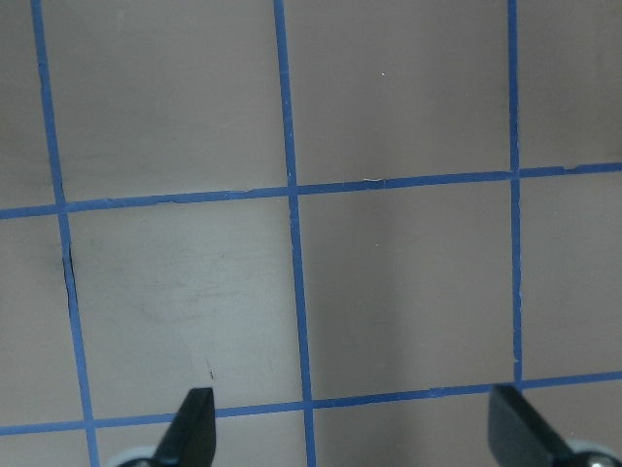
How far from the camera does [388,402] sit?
50.8 centimetres

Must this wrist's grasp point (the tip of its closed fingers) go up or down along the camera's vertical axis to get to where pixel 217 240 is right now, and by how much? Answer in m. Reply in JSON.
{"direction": "up", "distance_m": 0.050}

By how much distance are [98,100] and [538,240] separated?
0.49m

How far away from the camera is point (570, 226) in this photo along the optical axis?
0.50 metres

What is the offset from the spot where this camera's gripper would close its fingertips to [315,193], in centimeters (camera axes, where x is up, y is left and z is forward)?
(10.1, 1.2, 32.0)

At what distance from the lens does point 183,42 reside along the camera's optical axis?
0.46 metres

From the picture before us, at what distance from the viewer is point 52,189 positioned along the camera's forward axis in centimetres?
46.7

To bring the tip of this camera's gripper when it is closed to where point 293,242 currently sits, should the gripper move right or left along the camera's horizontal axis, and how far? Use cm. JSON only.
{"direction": "left", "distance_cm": 3.5}

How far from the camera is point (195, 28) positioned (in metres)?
0.46

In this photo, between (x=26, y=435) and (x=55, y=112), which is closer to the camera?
(x=55, y=112)

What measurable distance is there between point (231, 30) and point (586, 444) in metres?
0.61

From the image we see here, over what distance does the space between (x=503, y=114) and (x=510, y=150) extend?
3.9 cm

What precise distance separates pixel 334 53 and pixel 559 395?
0.46 metres

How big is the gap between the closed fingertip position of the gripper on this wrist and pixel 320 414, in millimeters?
375

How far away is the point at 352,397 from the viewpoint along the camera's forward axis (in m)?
0.51

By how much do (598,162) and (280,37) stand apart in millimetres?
369

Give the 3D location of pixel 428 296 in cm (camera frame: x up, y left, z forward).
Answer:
(-7.0, -12.5, 49.8)

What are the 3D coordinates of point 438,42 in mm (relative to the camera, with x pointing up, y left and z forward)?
(199, -129, 470)

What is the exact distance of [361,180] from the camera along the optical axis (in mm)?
481

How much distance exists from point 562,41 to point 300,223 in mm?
339

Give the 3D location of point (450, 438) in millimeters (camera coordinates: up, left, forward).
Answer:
(-236, -155, 517)

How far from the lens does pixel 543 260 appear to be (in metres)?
0.50

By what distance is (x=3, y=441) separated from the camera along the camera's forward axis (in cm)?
49.2

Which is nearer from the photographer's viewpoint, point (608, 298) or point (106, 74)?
point (106, 74)
